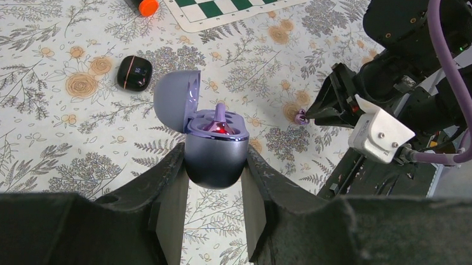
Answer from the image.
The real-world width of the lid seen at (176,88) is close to 0.018 m.
